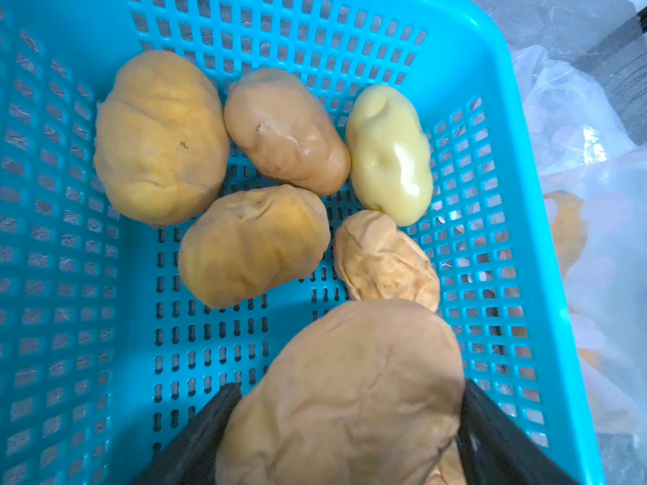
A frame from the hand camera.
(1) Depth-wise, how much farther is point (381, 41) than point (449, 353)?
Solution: Depth difference is 91mm.
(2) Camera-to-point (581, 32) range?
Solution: Around 416mm.
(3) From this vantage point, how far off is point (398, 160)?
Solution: Roughly 177mm from the viewpoint.
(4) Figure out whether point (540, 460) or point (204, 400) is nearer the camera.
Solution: Closer: point (540, 460)
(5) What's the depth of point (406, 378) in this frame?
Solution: 74mm or so.
